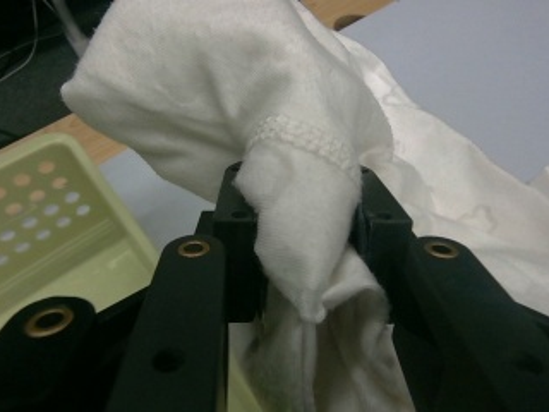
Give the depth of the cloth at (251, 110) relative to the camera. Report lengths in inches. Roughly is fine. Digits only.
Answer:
4
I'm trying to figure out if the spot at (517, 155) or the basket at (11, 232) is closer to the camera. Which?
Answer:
basket at (11, 232)
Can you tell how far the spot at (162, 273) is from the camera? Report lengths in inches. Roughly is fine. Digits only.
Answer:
3
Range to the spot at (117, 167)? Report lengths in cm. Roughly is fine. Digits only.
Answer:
31
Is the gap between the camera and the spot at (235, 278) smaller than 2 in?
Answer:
No.
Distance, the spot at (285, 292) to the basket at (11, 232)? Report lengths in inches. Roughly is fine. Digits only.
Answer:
9
